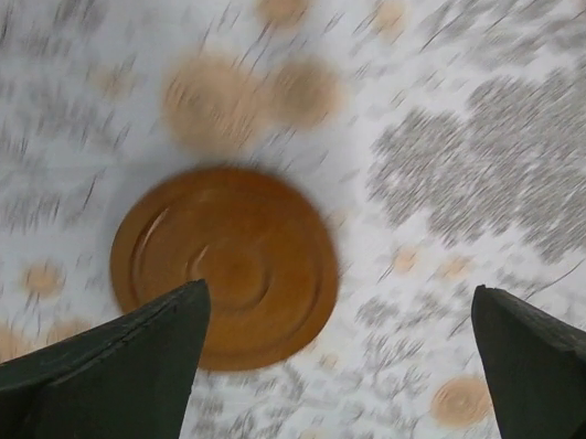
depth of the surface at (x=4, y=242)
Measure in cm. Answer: It's 24 cm away.
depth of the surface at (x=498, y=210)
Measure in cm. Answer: It's 24 cm away.
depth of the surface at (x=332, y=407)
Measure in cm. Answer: It's 27 cm away.
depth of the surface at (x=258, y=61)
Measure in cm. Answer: It's 21 cm away.
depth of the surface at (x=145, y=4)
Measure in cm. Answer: It's 21 cm away.
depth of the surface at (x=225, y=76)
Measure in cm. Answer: It's 22 cm away.
